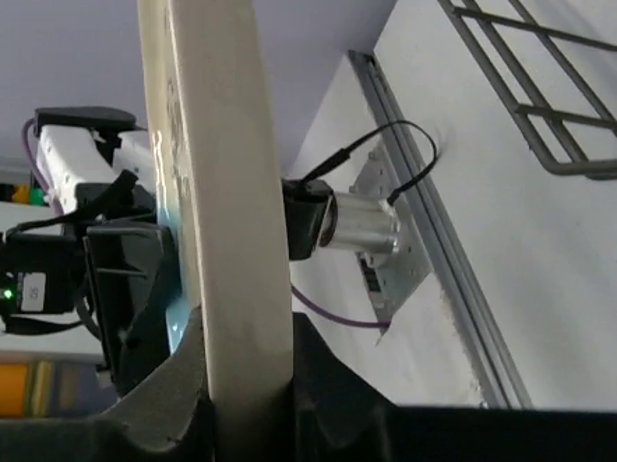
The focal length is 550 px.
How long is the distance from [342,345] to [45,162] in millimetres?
425

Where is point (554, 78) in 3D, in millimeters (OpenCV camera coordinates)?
(191, -118, 442)

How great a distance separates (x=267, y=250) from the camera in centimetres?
9.2

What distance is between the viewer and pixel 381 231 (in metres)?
0.614

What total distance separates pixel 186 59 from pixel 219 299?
4.0cm

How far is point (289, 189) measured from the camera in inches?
22.23

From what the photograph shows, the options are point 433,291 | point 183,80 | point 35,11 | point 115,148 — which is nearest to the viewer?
point 183,80

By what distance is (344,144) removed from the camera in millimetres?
777

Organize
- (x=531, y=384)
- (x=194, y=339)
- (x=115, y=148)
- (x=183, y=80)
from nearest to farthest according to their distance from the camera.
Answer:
(x=183, y=80)
(x=194, y=339)
(x=531, y=384)
(x=115, y=148)

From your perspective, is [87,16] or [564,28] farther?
[87,16]

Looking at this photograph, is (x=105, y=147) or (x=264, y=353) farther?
(x=105, y=147)

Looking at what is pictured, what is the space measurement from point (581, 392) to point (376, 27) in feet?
1.826

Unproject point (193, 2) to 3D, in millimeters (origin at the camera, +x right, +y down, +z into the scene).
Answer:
(-20, -39, 92)

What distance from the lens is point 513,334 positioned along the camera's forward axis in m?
0.457

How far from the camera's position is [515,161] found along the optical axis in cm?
47.4

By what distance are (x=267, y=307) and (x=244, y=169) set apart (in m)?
0.023

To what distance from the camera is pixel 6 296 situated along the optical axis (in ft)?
1.069

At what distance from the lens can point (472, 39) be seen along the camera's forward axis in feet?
0.962

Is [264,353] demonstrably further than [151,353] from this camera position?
No

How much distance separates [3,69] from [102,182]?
0.376 m

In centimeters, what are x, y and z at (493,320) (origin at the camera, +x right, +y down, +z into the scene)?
(15.6, 7.6, 48.1)

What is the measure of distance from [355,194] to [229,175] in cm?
53.3

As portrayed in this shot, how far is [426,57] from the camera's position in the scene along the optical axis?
61.6 cm
